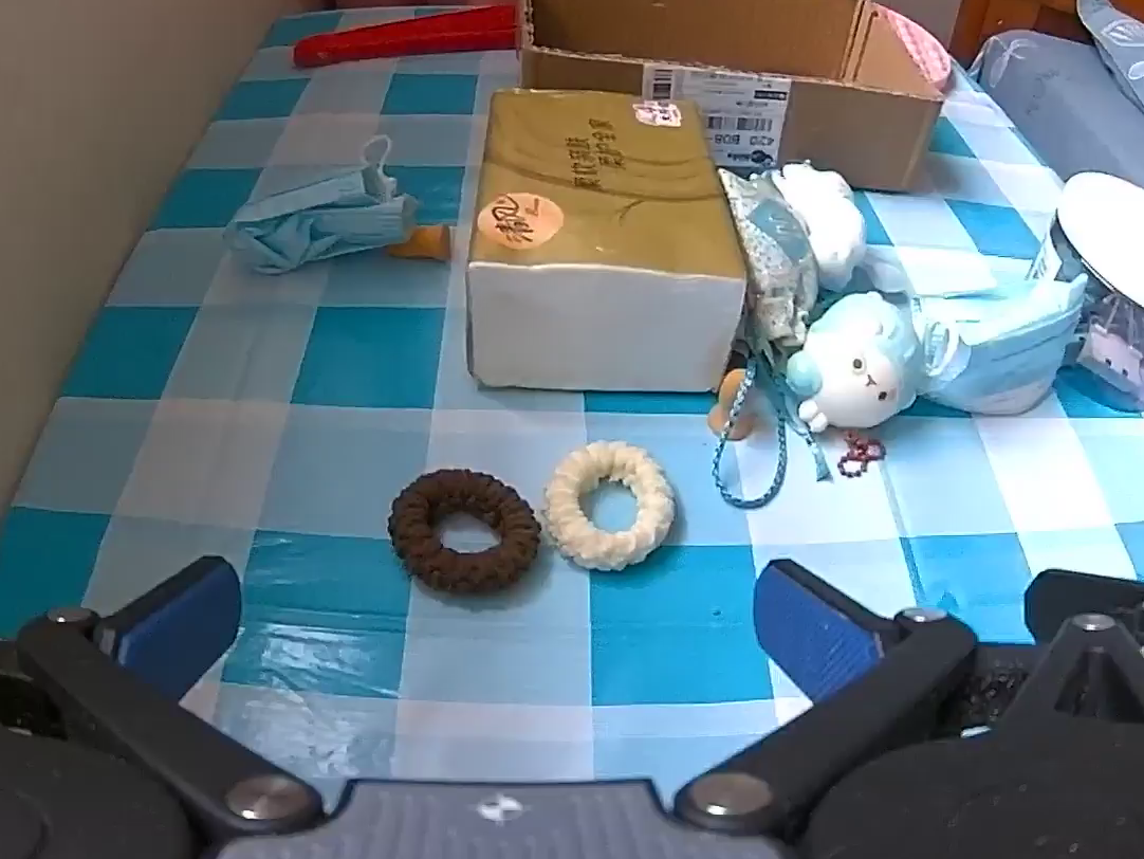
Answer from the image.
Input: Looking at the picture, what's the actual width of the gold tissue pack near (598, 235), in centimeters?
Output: 9.5cm
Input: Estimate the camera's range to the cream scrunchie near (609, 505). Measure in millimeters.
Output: Maybe 266mm.
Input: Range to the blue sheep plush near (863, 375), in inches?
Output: Somewhere near 10.2in.
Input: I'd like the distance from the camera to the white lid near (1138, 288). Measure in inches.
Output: The white lid near (1138, 288) sits about 10.0in away.
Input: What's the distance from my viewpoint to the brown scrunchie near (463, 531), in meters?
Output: Around 0.258m.
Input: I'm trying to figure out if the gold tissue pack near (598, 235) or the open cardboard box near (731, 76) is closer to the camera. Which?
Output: That's the gold tissue pack.
